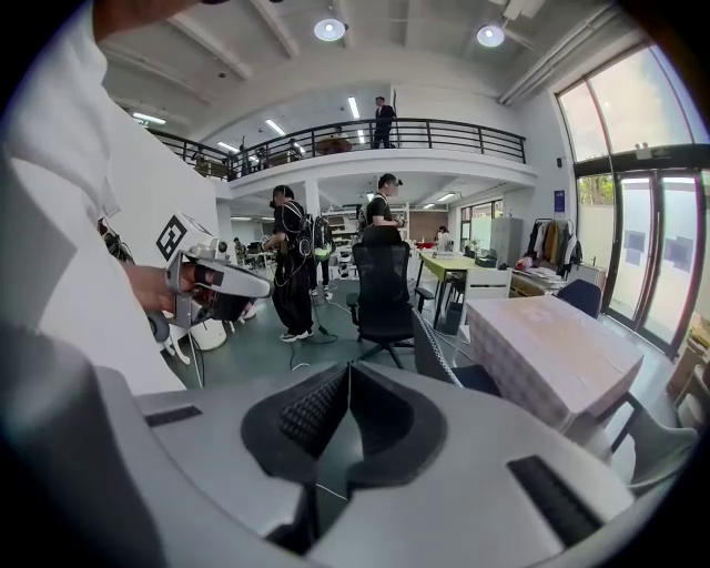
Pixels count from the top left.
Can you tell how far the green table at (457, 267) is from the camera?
about 157.0 cm

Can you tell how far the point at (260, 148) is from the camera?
about 354.5 cm

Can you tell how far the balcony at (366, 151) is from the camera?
about 284.5 cm

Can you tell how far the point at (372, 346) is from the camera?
about 165.0 cm

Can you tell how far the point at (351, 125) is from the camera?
about 308.5 cm

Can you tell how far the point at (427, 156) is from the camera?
about 278.2 cm

